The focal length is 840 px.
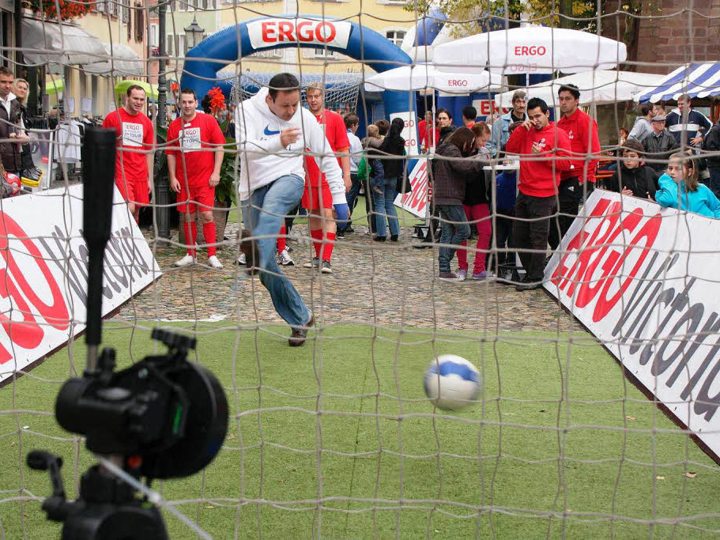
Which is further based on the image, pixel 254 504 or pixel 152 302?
pixel 152 302

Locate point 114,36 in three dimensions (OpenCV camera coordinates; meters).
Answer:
(-8.87, -8.44, 30.34)

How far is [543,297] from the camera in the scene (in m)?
7.94

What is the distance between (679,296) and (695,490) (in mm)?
1675

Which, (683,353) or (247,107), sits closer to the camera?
(683,353)

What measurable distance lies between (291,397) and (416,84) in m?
10.4

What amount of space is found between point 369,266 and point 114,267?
3.22 m

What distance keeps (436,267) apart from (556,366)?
4.31 metres

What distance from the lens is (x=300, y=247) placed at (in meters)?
11.3

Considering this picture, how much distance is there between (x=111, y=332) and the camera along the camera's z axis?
6.10m

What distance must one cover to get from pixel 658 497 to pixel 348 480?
1.30 m

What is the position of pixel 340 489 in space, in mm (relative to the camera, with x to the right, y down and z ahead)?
(-83, 922, 3530)

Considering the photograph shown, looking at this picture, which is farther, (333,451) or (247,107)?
(247,107)

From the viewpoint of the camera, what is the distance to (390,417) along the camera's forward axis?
3.06m

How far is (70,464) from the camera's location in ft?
12.3

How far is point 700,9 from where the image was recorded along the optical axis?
20.4 meters

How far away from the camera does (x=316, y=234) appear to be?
23.8 feet

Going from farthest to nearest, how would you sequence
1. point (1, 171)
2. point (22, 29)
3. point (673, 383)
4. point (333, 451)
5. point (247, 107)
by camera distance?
point (22, 29), point (1, 171), point (247, 107), point (673, 383), point (333, 451)

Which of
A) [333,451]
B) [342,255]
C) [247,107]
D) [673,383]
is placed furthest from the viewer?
[342,255]

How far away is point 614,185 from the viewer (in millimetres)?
9776

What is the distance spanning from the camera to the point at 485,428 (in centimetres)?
434

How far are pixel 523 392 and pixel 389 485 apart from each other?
1609mm

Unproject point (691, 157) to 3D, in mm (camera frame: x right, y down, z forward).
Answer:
(1208, -409, 3085)
